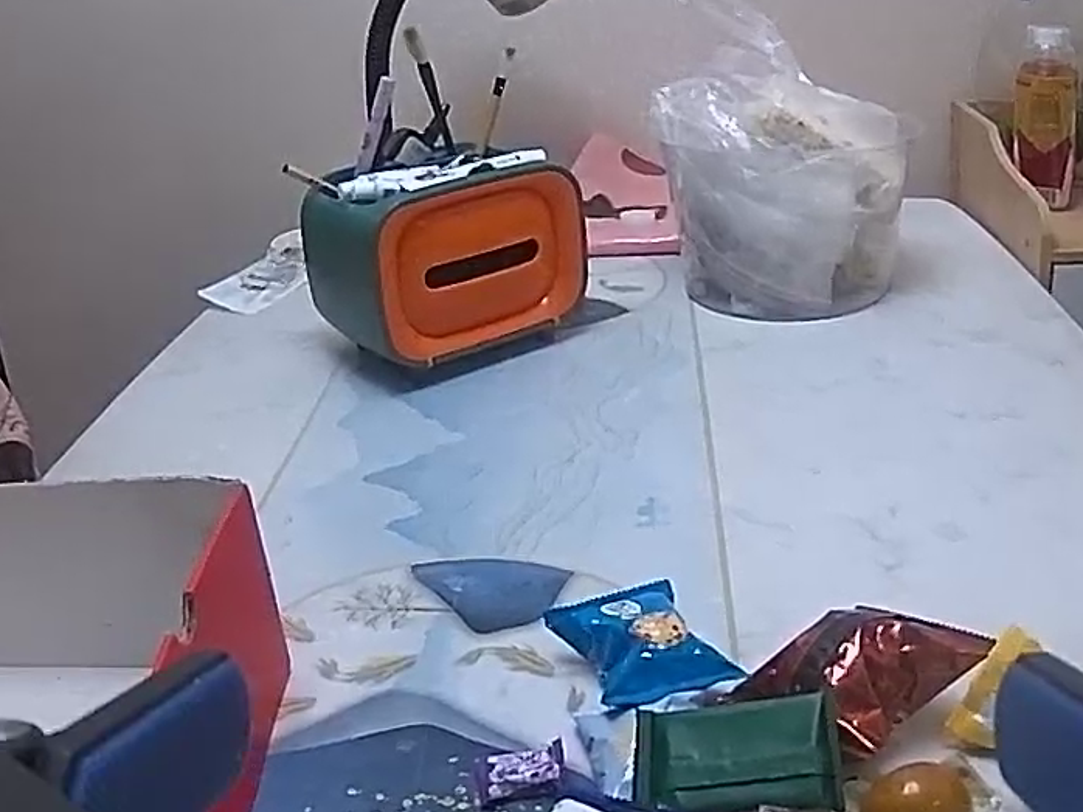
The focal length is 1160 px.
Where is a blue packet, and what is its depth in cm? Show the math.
Location: (646, 649)
Opposite edges: (594, 678), (681, 615)
Size in the image = sqrt((681 - 594)^2 + (678 - 615)^2) = 107 px
Real size: about 5.1 cm
Depth = focal length * real size / size in the image = 1160 * 5.1 / 107 = 55.3 cm
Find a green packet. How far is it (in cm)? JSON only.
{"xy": [739, 753], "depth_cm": 44.2}
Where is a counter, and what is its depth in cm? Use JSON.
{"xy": [964, 424], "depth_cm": 76.0}
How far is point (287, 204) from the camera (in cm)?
133.9
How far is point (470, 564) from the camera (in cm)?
64.0
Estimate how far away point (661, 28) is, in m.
1.253
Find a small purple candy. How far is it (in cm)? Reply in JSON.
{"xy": [525, 773], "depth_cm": 46.9}
